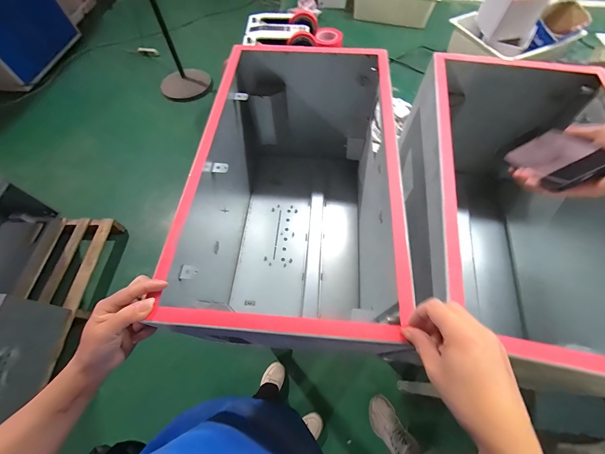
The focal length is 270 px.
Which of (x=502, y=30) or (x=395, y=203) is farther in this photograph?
(x=502, y=30)

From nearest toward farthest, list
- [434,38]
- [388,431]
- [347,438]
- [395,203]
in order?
1. [395,203]
2. [388,431]
3. [347,438]
4. [434,38]

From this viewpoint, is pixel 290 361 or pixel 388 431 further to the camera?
pixel 290 361

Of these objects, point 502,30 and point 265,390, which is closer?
point 502,30

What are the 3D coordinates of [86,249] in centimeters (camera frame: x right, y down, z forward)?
(-113.5, 11.6, 139.3)

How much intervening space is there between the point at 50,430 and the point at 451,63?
843 mm

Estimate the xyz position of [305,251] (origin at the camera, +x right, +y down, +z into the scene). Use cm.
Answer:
(0.6, 6.1, 65.1)

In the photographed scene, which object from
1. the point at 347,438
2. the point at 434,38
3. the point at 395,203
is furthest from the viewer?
the point at 434,38

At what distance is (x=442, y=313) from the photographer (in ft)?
0.78

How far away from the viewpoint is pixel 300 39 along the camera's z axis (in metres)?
0.86

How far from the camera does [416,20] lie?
3.891 feet

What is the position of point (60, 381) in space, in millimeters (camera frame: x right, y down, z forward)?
(-256, 163, 280)

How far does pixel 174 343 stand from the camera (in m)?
0.71

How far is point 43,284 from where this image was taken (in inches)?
50.37

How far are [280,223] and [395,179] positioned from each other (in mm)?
376

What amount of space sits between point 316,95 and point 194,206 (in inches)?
20.49

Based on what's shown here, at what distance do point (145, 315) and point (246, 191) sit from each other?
0.42m

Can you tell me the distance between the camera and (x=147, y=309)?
0.29 metres

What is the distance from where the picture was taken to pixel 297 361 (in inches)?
47.62

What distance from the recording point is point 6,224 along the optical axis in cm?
136.9

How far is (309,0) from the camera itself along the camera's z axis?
120.0 centimetres

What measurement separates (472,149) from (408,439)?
99.6 centimetres

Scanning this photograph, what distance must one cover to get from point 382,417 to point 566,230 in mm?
944
